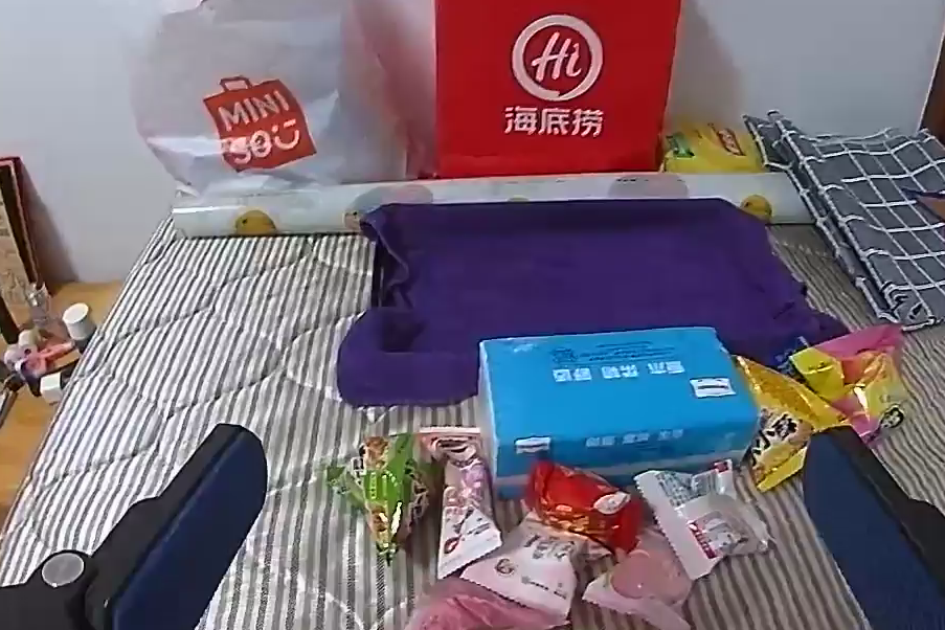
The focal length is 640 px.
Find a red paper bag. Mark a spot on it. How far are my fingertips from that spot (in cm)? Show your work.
Where the fingertips would meet: at (534, 413), depth: about 13.1 cm
Red paper bag: at (556, 22), depth: about 56.5 cm
Ahead = object depth - fingertip depth = 56.5 - 13.1 = 43.4 cm
Right of the fingertips: about 1.9 cm
Down from the fingertips: about -23.9 cm
Total distance = sqrt(ahead^2 + right^2 + down^2) = sqrt(43.4^2 + 1.9^2 + (-23.9)^2) = 49.6 cm
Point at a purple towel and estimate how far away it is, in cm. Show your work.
Pixel: (463, 272)
Edge pixels: (374, 305), (803, 293)
Size in pixels = sqrt((803 - 374)^2 + (305 - 293)^2) = 429 px
Actual size: about 33.8 cm
Distance from the camera = focal length * actual size / size in pixels = 640 * 33.8 / 429 = 50.4 cm
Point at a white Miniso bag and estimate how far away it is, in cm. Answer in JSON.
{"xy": [253, 69], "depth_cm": 49.8}
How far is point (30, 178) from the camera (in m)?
0.662
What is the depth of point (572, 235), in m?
0.589
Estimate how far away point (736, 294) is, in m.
0.526
